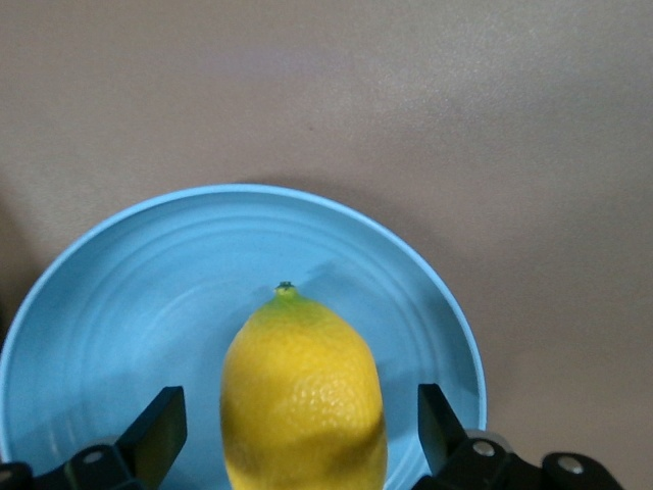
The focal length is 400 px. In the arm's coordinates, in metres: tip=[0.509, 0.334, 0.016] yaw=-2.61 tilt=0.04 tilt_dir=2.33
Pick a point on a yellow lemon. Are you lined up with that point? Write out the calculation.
Yellow lemon: at (303, 399)
Where the gripper would land: (302, 390)
Gap right in the picture ≈ 0.003 m
Gap up in the picture ≈ 0.020 m, after correcting for the viewing angle (in raw pixels, the point is below the landing spot)
Picture right, in the arm's axes = (cos(yaw), sin(yaw)) = (cos(-2.61), sin(-2.61)) = (-0.862, -0.507)
Picture up, in the arm's axes = (-sin(yaw), cos(yaw)) = (0.507, -0.862)
Move = gap right · picture right + gap up · picture up = 0.003 · (-0.862, -0.507) + 0.020 · (0.507, -0.862) = (0.008, -0.019) m
Goal = tip + move = (0.509, 0.334) + (0.008, -0.019) = (0.517, 0.315) m
Distance to move = √(0.008² + (-0.019)²) = 0.021 m
Lined up (within 0.02 m)? 0.021 ≥ 0.02, so no
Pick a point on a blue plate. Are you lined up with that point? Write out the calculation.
Blue plate: at (132, 297)
Where the gripper would land: (302, 390)
Gap right in the picture ≈ -0.068 m
Gap up in the picture ≈ 0.040 m
Picture right, in the arm's axes = (cos(yaw), sin(yaw)) = (cos(-2.61), sin(-2.61)) = (-0.862, -0.507)
Picture up, in the arm's axes = (-sin(yaw), cos(yaw)) = (0.507, -0.862)
Move = gap right · picture right + gap up · picture up = -0.068 · (-0.862, -0.507) + 0.040 · (0.507, -0.862) = (0.079, 0.000) m
Goal = tip + move = (0.509, 0.334) + (0.079, 0.000) = (0.588, 0.334) m
Distance to move = √(0.079² + 0.000²) = 0.079 m
Lined up (within 0.02 m)? 0.079 ≥ 0.02, so no
